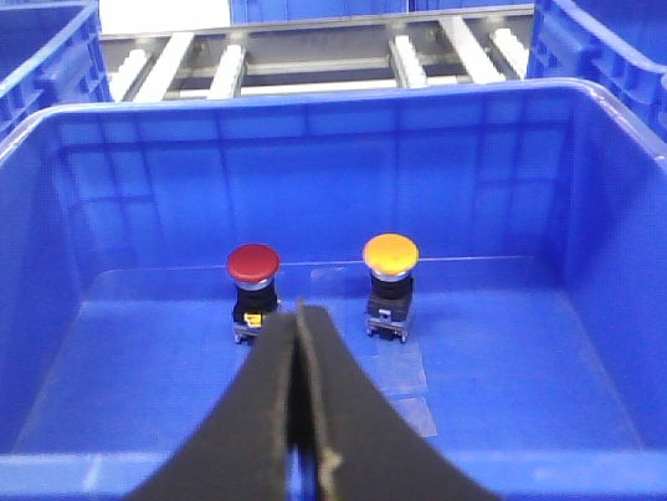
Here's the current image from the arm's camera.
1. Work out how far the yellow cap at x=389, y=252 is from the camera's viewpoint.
~43.7 centimetres
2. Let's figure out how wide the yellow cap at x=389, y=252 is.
~3.9 centimetres
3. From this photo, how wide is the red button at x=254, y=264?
~3.7 centimetres
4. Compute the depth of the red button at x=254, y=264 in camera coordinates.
~44.2 centimetres
